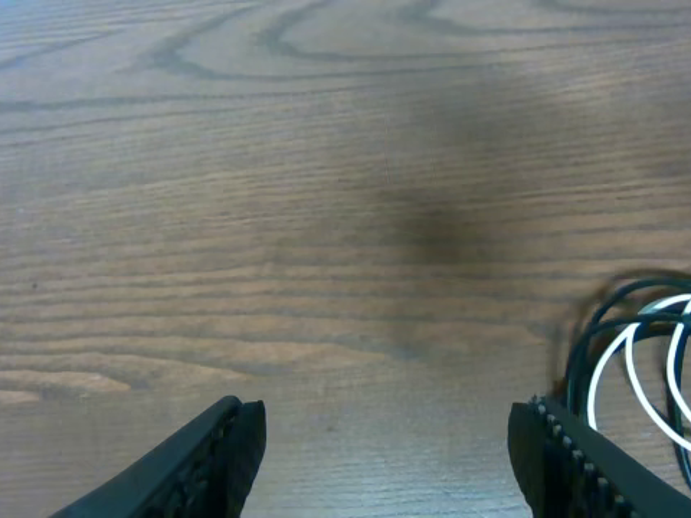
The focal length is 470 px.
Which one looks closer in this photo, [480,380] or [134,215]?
[480,380]

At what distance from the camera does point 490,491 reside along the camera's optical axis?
0.235 meters

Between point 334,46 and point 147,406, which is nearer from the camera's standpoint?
point 147,406

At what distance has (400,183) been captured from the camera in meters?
0.301

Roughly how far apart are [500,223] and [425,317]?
0.073 meters

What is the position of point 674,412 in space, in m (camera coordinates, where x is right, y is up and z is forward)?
(0.170, -0.080, 0.226)

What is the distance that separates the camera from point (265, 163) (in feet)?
1.073

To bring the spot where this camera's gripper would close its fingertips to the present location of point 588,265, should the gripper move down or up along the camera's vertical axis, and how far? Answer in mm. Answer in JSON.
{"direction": "up", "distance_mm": 30}

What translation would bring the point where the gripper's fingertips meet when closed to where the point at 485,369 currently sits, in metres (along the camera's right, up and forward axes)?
(0.070, -0.027, 0.159)

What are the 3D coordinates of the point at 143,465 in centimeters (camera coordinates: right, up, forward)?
(-2.8, -2.9, 6.8)

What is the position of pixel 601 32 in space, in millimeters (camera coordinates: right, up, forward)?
(175, 156, 304)

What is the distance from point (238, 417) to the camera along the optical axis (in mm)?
93

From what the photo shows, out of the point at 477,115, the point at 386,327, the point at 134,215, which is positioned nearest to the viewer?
the point at 386,327

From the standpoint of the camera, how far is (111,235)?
13.17 inches

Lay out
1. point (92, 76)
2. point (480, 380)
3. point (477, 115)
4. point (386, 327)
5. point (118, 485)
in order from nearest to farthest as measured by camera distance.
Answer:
1. point (118, 485)
2. point (480, 380)
3. point (386, 327)
4. point (477, 115)
5. point (92, 76)

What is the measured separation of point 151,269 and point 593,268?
0.907ft

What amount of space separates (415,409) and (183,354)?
145mm

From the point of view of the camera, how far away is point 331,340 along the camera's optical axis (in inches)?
10.95

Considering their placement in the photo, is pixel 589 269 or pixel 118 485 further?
pixel 589 269

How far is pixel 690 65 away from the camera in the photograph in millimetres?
283

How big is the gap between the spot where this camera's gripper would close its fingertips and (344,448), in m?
0.178

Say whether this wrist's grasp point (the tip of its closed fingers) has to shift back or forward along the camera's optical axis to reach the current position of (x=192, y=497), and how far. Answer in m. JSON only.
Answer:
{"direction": "back", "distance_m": 0.023}

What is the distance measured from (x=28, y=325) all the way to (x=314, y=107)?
0.240 meters

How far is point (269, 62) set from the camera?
13.96 inches

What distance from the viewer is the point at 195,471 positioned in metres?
0.073

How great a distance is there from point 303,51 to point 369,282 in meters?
0.188

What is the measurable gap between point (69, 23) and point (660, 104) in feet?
1.513
